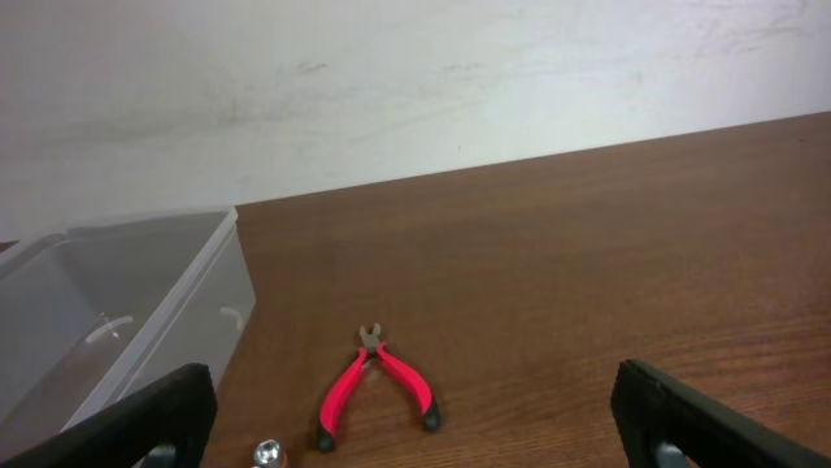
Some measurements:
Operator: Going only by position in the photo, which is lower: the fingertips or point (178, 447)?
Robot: point (178, 447)
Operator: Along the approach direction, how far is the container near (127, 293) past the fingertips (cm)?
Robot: 27.2
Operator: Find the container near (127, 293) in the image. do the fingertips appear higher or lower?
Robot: lower
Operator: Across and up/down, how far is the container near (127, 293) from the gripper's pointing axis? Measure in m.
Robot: left by 0.283, then down by 0.160
